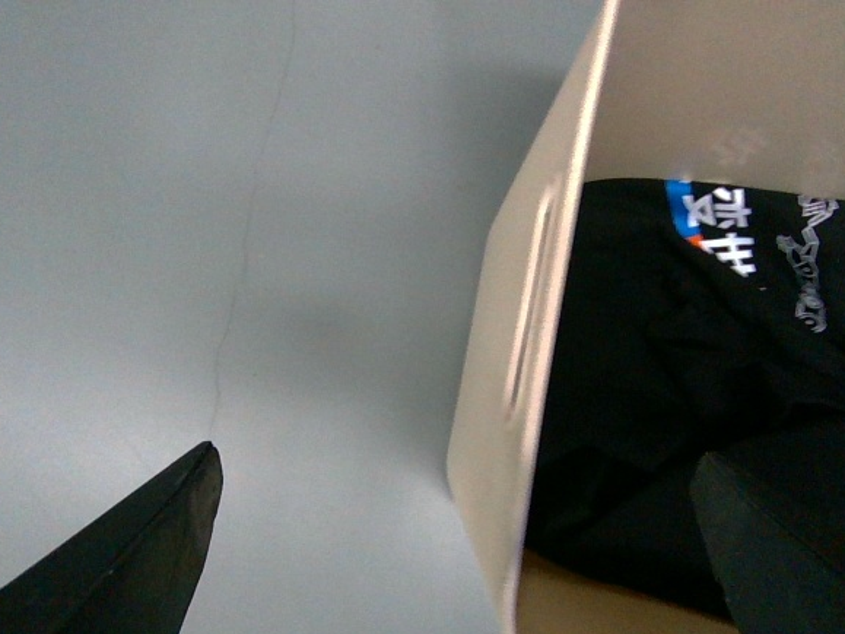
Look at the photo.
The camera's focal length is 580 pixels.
> How distant is the black garment at (695,349) from the gripper fingertips? No need to be exact.
285 millimetres
